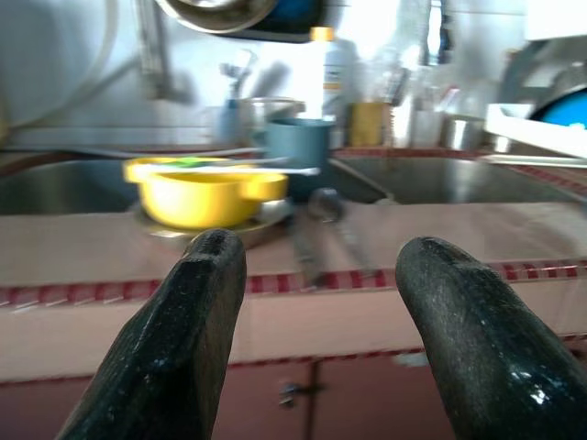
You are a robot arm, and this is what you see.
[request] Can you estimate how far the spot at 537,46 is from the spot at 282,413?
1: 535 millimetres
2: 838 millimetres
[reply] 2
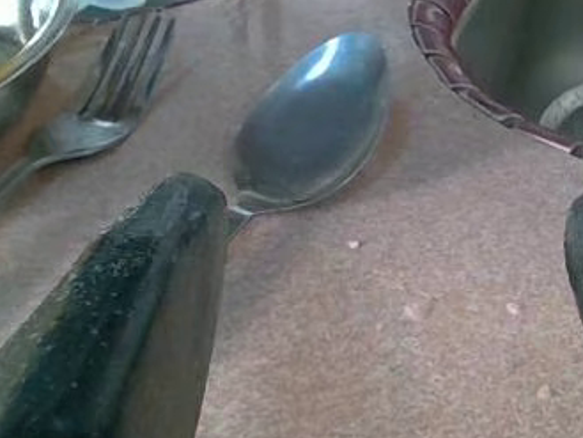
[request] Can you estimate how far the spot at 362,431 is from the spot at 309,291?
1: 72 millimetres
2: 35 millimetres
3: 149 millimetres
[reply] 2
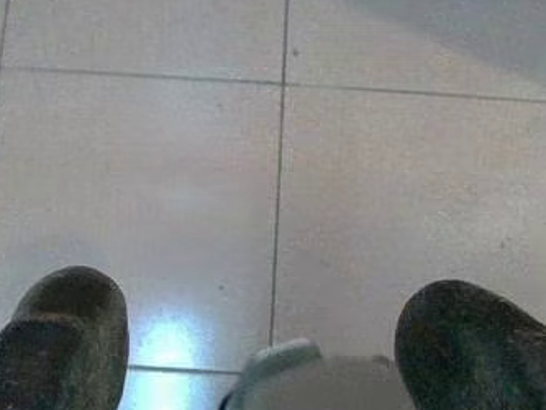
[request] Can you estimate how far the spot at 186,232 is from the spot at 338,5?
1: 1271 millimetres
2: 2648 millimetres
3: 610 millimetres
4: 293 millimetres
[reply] 4
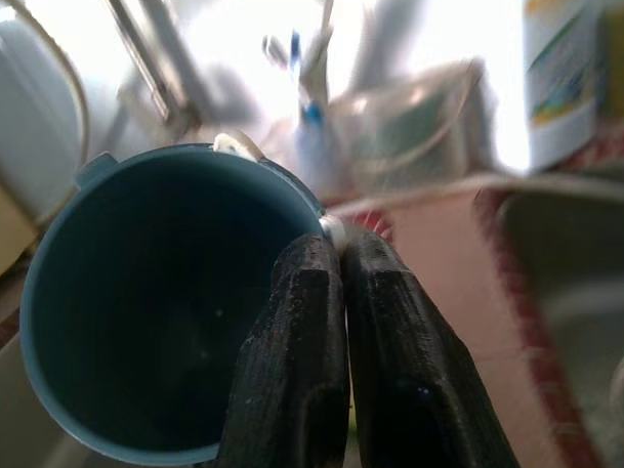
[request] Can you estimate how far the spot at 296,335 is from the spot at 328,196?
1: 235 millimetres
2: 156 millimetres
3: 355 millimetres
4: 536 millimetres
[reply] 3
